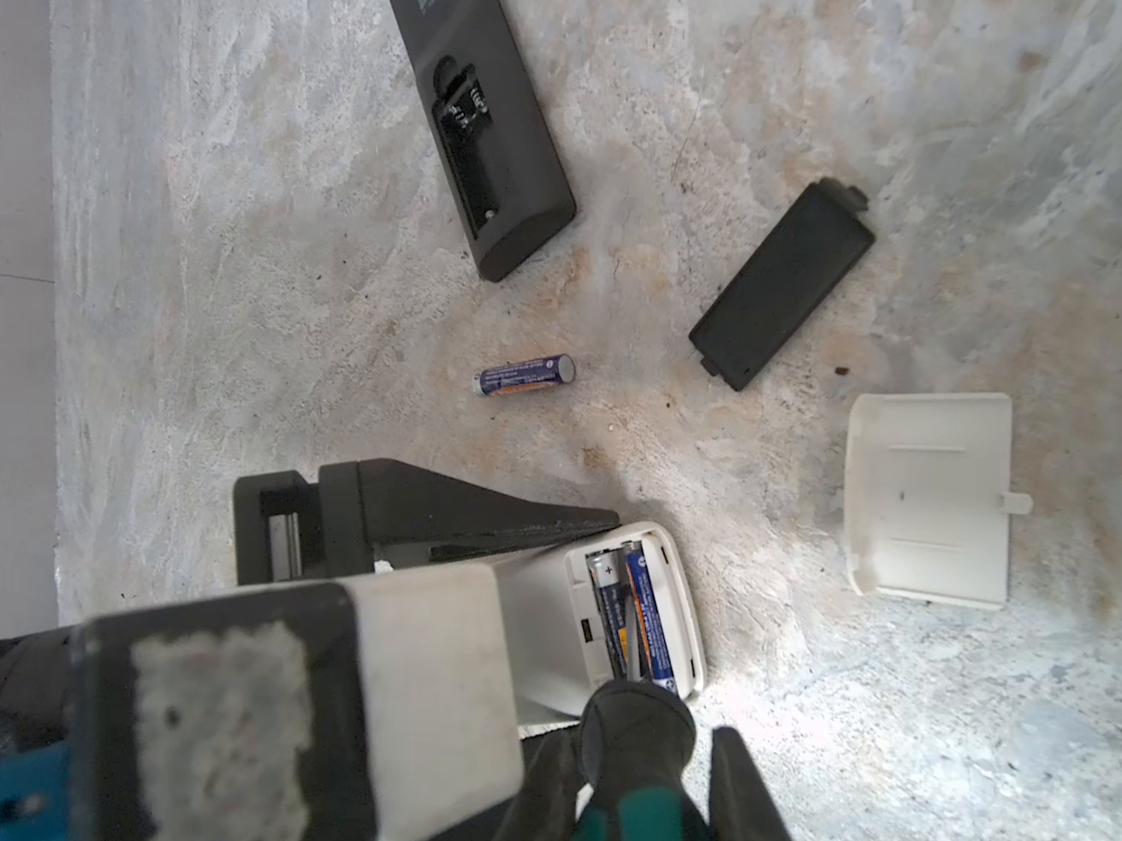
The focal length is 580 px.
Toward which side of the frame must the black cover at 815,245 be moved to get to the battery at 541,373? Say left or right.
Answer: left
Is the black cover at 815,245 thinner than 50mm in width? Reply YES or NO.
Answer: YES
vertically in the picture, does the battery at 541,373 go down or up to reach the black cover at 815,245?
Answer: up
